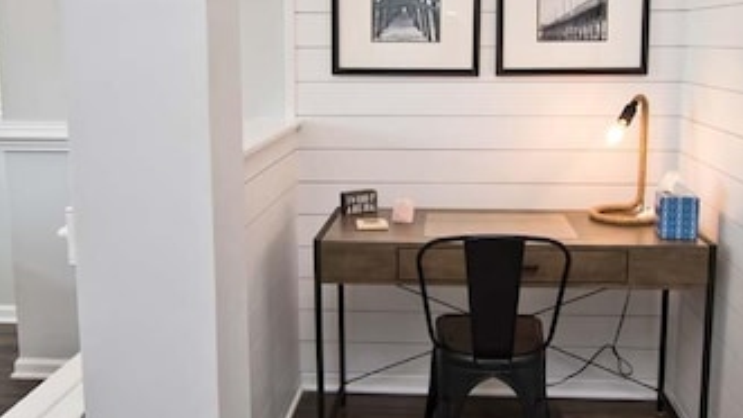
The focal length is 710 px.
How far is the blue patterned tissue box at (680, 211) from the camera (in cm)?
230.1
